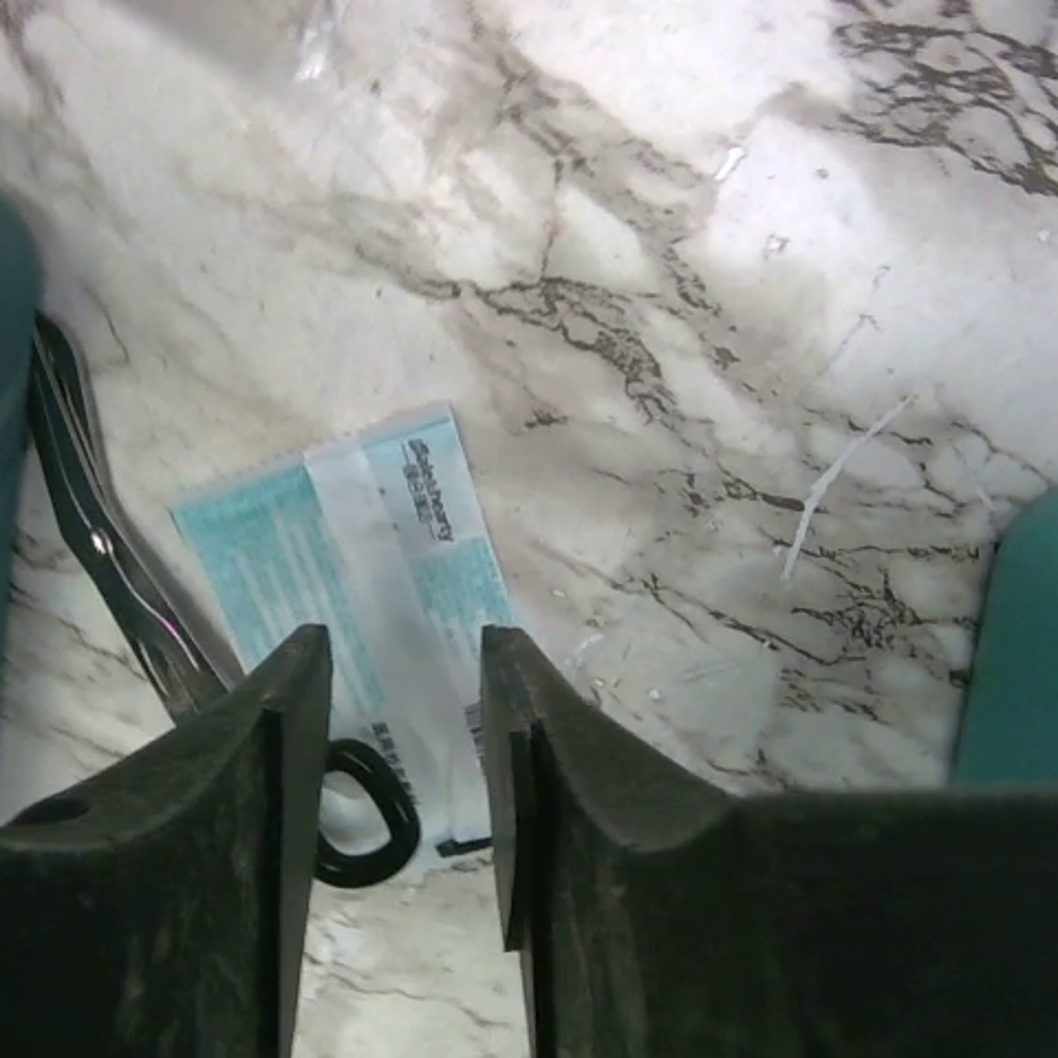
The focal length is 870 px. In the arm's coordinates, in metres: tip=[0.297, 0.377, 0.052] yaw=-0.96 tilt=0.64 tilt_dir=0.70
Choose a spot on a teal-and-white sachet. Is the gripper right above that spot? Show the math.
Teal-and-white sachet: at (362, 571)
Where the gripper would land: (420, 582)
Error right in the image ≈ -0.012 m
Error up in the image ≈ 0.002 m
Image right, in the arm's axes = (cos(yaw), sin(yaw)) = (cos(-0.96), sin(-0.96)) = (0.574, -0.819)
Image up, in the arm's axes = (-sin(yaw), cos(yaw)) = (0.819, 0.574)
Move = error right × image right + error up × image up = -0.012 × (0.574, -0.819) + 0.002 × (0.819, 0.574) = (-0.005, 0.011) m
Target = tip + move = (0.297, 0.377) + (-0.005, 0.011) = (0.292, 0.388) m
Distance to move = √((-0.005)² + 0.011²) = 0.012 m
Lined up (within 0.02 m)? 0.012 < 0.02, so yes
